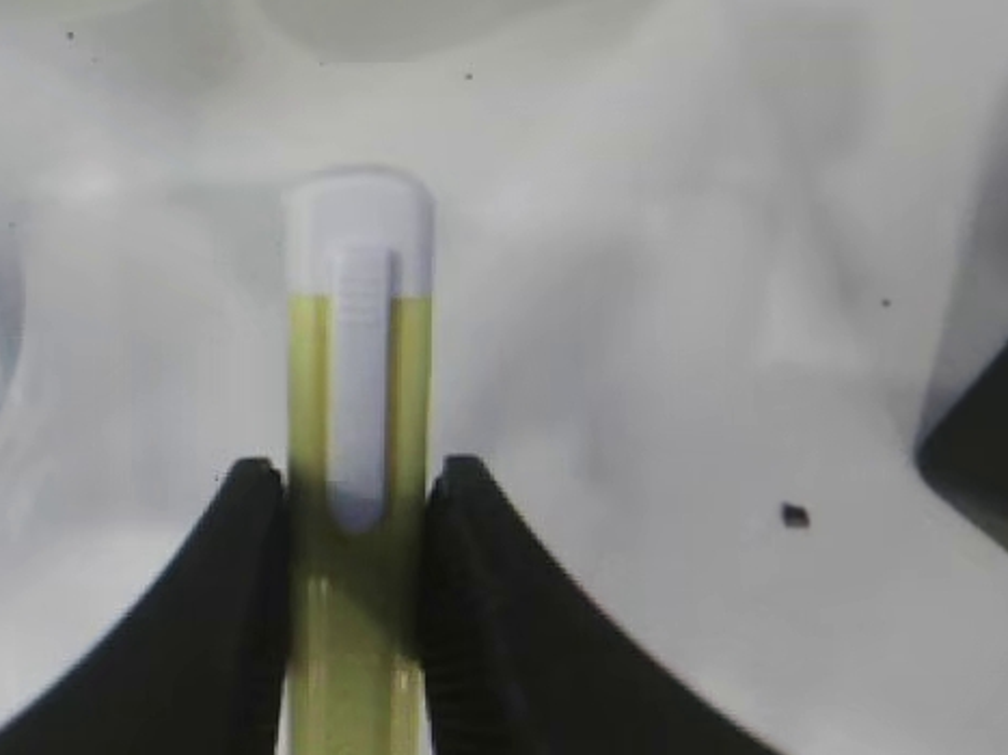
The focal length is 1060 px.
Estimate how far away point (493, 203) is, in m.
0.19
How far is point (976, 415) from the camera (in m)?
0.18
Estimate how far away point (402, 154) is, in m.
0.19
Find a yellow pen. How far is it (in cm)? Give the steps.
Position in the image: (363, 221)
Endpoints: (292, 497), (424, 497)
Size in the image = 424 - 292 = 132 px
Actual size: about 1.4 cm
Depth = focal length * actual size / size in the image = 1060 * 1.4 / 132 = 11.2 cm
